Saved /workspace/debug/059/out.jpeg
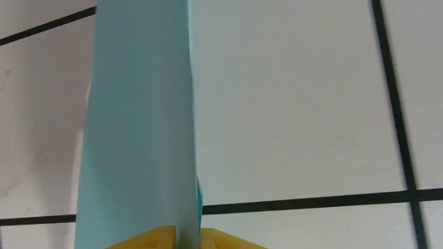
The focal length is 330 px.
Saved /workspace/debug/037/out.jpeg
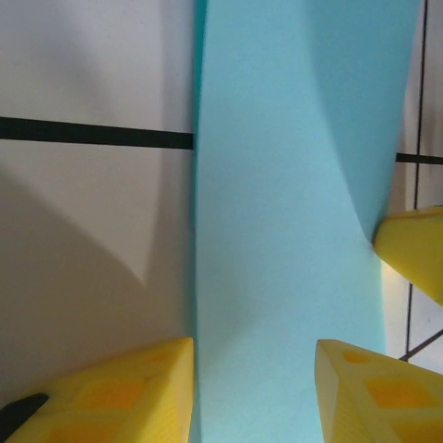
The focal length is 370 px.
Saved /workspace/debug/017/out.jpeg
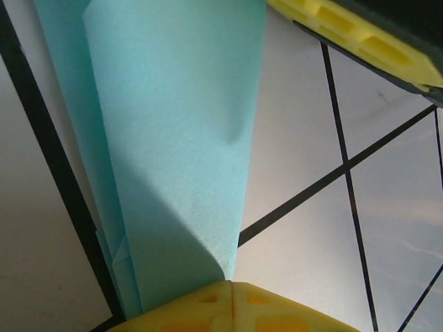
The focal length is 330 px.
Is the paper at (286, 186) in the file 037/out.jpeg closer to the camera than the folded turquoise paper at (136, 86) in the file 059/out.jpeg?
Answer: yes
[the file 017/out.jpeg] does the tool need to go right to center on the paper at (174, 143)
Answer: no
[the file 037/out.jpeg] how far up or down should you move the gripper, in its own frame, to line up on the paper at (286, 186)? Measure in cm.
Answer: up by 3.2 cm
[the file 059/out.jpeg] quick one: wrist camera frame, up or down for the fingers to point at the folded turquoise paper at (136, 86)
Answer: up
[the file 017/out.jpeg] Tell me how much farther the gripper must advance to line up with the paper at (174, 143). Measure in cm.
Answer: 0.8 cm
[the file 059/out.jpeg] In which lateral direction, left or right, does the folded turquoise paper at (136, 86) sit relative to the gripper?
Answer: left
